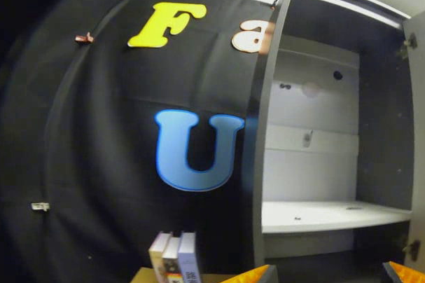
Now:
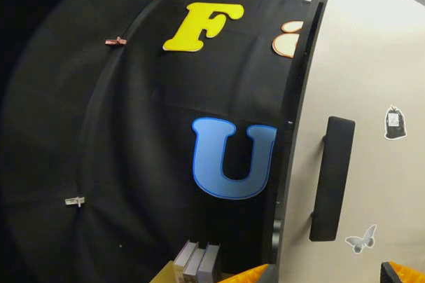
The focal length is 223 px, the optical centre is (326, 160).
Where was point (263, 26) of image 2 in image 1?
[224, 25]
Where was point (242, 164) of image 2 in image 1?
[206, 154]
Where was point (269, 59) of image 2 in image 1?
[230, 54]
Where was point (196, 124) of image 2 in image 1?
[159, 116]
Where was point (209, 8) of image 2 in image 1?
[174, 7]
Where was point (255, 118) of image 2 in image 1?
[218, 108]
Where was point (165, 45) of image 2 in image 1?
[130, 42]
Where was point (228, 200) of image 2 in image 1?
[194, 192]
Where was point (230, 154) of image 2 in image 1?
[193, 145]
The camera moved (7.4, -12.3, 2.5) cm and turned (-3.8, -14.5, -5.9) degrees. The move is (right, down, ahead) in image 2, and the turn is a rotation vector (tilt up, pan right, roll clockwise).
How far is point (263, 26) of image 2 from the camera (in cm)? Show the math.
In image 1: (224, 25)
Lens distortion: too large to triangulate
Depth by eye: about 74.0 cm
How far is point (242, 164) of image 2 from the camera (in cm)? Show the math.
In image 1: (206, 154)
Lens distortion: too large to triangulate
Depth by eye: about 73.5 cm
